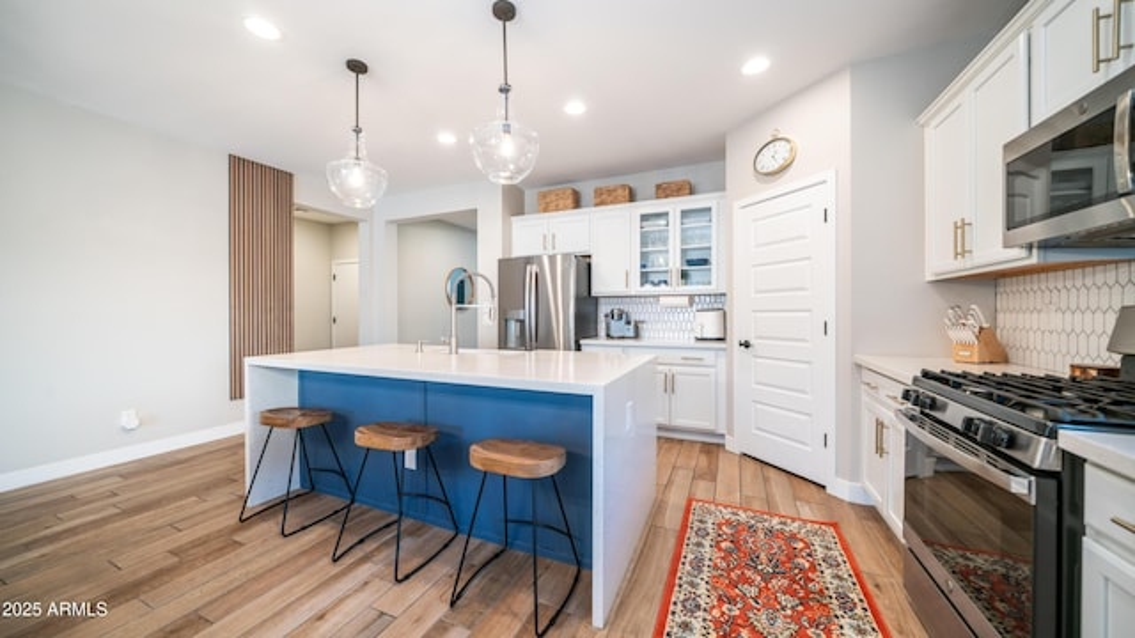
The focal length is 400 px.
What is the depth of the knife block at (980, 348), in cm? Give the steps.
Endpoints: (951, 349), (1004, 346)
Physical size ≈ 26.8 cm
Size in the image = √((1004 − 951)² + (349 − 346)²) = 53 px
Depth = focal length × physical size / size in the image = 400 × 26.8 / 53 = 202.3 cm
